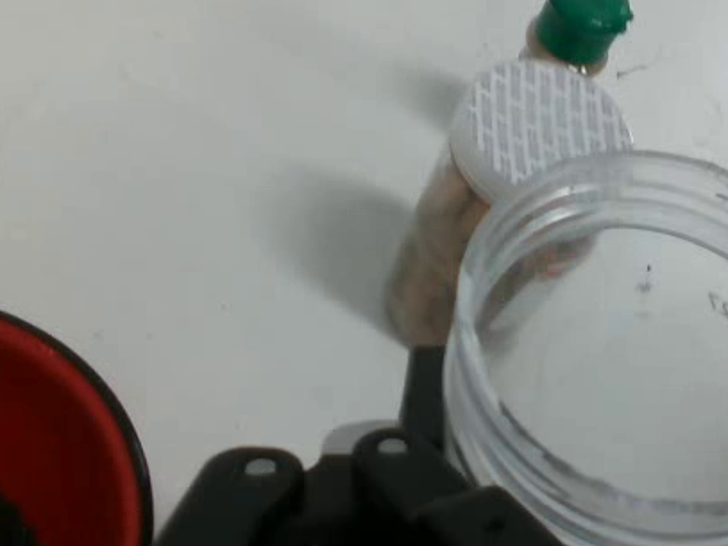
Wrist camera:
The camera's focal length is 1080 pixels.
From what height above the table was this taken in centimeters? 38.2 cm
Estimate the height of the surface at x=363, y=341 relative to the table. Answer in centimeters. 0.0 cm
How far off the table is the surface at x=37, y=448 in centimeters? 2.9 cm
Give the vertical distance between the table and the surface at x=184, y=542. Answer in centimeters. 26.1 cm
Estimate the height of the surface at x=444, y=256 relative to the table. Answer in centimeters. 6.2 cm
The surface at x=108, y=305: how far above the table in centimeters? 0.0 cm
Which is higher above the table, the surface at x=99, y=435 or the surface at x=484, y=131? the surface at x=484, y=131
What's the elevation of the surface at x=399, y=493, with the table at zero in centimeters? 26.3 cm
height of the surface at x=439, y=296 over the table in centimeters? 4.2 cm
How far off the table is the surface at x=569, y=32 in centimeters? 9.4 cm
